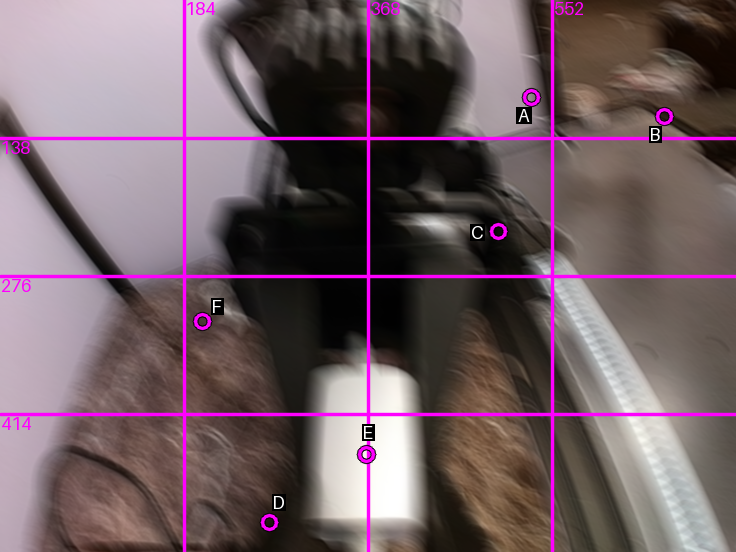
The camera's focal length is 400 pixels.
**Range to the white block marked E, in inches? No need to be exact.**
3 inches.

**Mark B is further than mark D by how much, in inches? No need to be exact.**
21 inches.

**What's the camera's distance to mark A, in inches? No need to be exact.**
26 inches.

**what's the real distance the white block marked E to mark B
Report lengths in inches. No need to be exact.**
36 inches.

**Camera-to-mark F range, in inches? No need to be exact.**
24 inches.

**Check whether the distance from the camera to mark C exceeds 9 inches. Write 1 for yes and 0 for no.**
0

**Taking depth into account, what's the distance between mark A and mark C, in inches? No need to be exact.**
27 inches.

